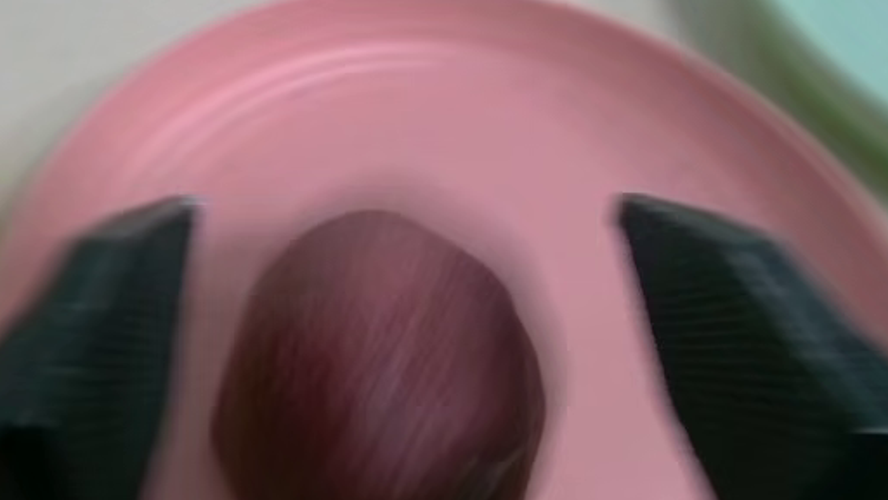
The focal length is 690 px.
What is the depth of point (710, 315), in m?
0.077
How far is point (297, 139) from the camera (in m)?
0.189
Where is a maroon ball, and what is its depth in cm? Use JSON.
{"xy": [382, 408], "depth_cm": 9.8}
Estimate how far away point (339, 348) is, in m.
0.103
